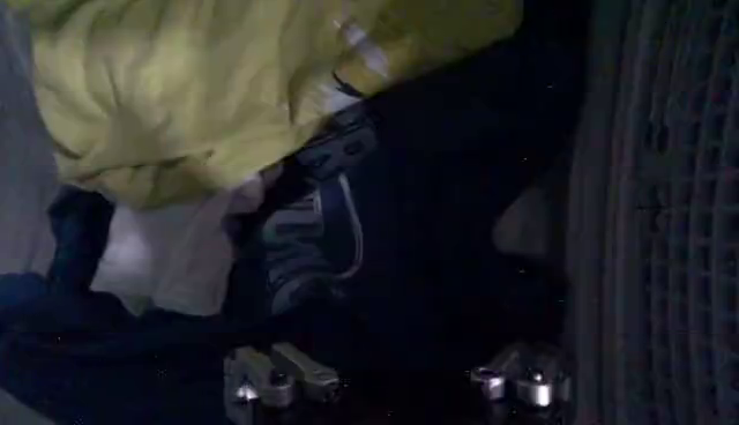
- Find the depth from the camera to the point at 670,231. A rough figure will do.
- around 14 cm
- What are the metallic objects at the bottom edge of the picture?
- They are the jaws of the gripper.
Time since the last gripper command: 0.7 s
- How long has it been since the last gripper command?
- 0.7 s
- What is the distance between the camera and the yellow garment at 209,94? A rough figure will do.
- around 22 cm
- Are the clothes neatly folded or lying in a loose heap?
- In a loose heap
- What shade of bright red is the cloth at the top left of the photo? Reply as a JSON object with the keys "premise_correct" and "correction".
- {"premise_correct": false, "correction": "The cloth at the top left is yellow, not red."}
